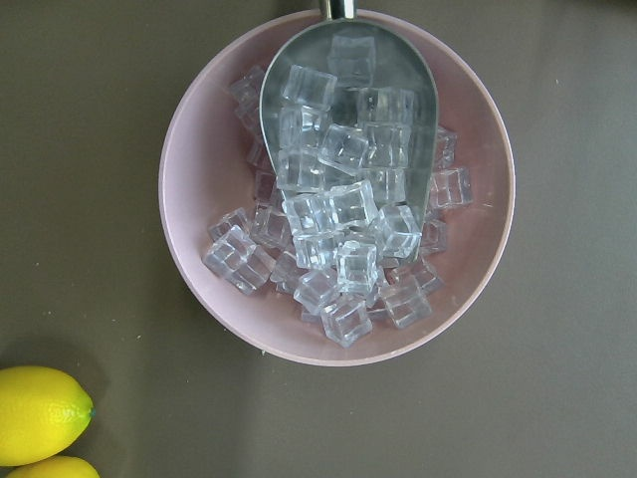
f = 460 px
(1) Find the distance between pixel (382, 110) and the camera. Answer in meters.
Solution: 0.266 meters
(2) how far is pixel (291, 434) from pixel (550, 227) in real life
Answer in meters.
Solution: 0.260 meters
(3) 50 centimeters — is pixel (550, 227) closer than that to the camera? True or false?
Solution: true
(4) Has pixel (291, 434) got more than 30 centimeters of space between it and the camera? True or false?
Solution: true
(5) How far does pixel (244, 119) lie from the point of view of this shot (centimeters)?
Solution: 30.7 centimeters
